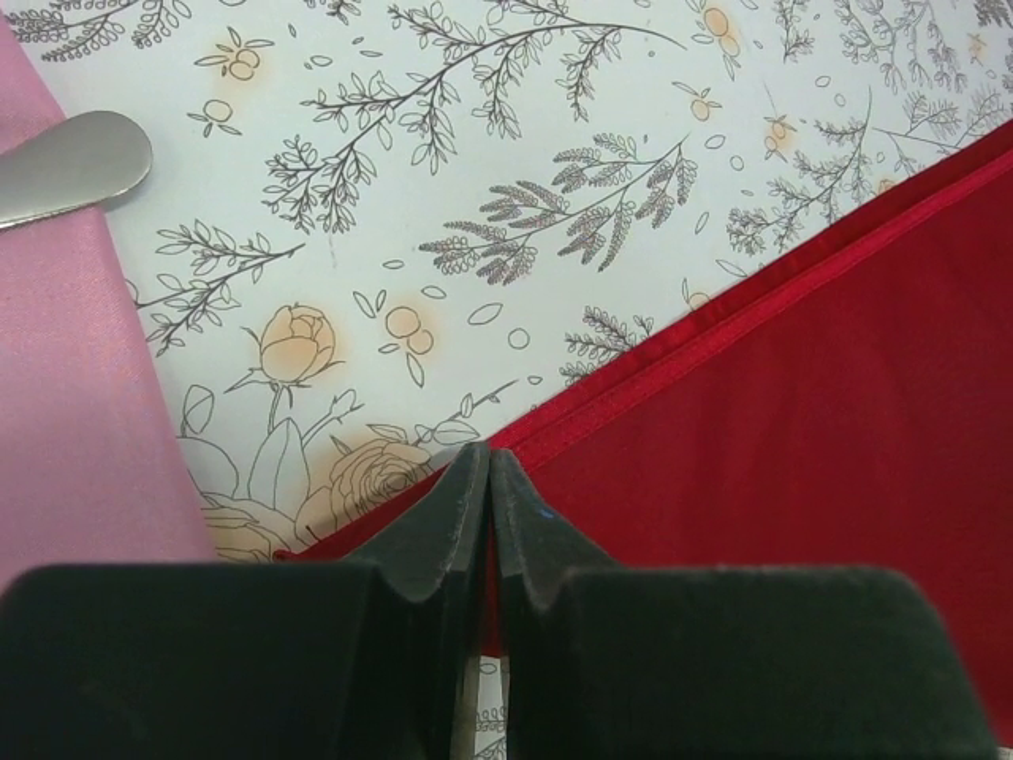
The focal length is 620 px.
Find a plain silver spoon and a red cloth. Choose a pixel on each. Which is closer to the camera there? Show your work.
Plain silver spoon: pixel (92, 157), depth: about 12.4 cm
Red cloth: pixel (820, 418), depth: about 21.3 cm
Compare the depths: 12.4 < 21.3
Closer to the camera: plain silver spoon
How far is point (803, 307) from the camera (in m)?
0.219
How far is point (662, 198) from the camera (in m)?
0.200
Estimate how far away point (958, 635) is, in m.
0.032
